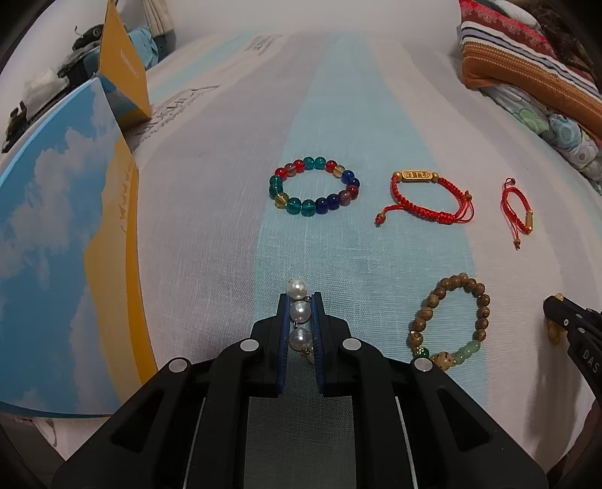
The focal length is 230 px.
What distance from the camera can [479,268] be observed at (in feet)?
0.411

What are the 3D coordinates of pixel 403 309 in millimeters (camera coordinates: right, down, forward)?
(58, 35, 117)

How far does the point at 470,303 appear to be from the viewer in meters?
0.114

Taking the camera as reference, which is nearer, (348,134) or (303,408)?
(303,408)

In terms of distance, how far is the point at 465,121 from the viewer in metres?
0.279

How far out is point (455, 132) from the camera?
0.240 meters

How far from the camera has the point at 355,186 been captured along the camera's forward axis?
0.526ft

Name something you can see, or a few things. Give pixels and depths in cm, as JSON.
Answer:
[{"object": "pearls", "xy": [299, 310], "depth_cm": 11.3}]

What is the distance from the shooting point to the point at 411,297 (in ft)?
0.393

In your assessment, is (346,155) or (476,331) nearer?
(476,331)

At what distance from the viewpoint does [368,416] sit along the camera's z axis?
4.4cm

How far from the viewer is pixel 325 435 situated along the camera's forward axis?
84 mm

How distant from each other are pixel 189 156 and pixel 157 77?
632mm

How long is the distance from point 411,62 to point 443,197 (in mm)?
694

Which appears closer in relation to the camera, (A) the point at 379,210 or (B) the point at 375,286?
(B) the point at 375,286

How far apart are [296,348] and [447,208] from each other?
5.86 inches

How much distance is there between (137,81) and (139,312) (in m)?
0.327

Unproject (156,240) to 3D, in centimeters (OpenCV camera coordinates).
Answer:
(-10.4, -0.5, 14.7)
